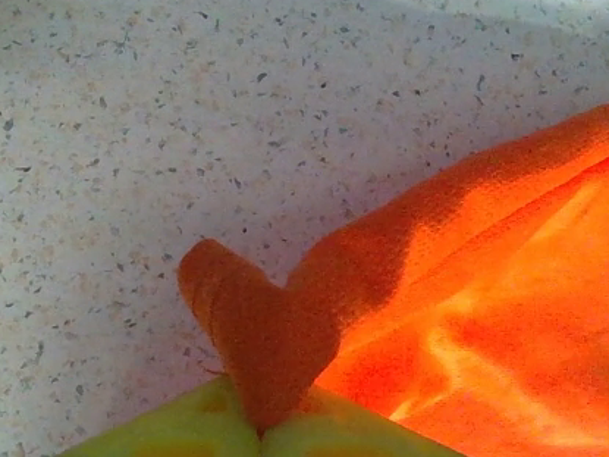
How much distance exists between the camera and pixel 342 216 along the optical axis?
0.215 meters

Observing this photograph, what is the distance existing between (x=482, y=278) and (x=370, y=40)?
9.8 centimetres

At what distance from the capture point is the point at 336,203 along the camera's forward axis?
0.704 feet

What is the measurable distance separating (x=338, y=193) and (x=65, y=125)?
0.102 meters

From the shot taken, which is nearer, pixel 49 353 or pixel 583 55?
pixel 49 353

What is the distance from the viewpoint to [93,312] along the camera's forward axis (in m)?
0.197

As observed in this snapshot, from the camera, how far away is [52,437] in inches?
7.64

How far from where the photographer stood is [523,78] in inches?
9.06

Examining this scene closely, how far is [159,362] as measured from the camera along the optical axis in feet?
0.661

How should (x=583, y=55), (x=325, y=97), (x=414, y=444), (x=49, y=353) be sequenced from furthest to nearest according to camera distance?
(x=583, y=55) > (x=325, y=97) > (x=49, y=353) > (x=414, y=444)

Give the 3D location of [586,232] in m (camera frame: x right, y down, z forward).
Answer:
(0.106, 0.001, 0.226)

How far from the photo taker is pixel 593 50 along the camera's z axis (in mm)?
237

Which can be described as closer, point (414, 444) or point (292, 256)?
point (414, 444)

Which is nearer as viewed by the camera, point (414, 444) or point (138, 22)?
point (414, 444)

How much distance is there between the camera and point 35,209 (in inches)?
7.58

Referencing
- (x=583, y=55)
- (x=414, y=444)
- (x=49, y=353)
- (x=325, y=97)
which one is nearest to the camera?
(x=414, y=444)

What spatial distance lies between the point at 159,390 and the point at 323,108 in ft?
0.389

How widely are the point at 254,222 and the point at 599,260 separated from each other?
135mm

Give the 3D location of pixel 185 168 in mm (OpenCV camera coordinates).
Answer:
(-43, -22, 203)

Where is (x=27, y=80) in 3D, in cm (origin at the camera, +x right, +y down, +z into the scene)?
(-9.8, -5.3, 19.2)

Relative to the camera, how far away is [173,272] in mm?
202

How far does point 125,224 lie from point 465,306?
0.416 feet

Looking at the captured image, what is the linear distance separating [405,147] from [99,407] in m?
0.147
